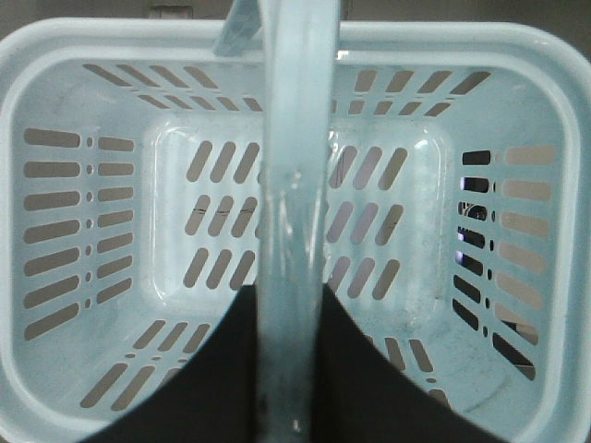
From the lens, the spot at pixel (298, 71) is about 8.7 centimetres away.
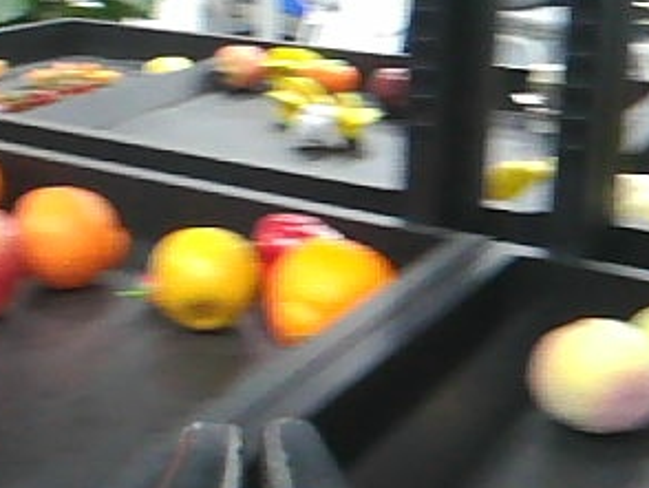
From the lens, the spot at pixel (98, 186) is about 111.7 centimetres away.
